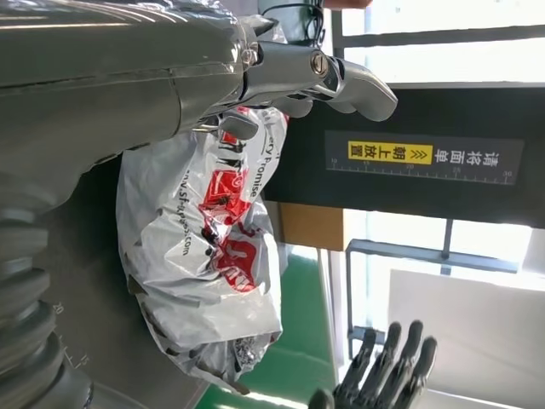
Question: How far off is point (x=526, y=120) from point (x=542, y=219)?
A: 103 millimetres
B: 70 millimetres
C: 33 millimetres
D: 48 millimetres
Answer: A: 103 millimetres

Question: In this picture, how far from the camera is point (x=526, y=120)?
A: 219 millimetres
B: 326 millimetres
Answer: B: 326 millimetres

Question: How far is point (x=394, y=141) to point (x=484, y=179)?
A: 207 millimetres
B: 430 millimetres
C: 100 millimetres
Answer: C: 100 millimetres

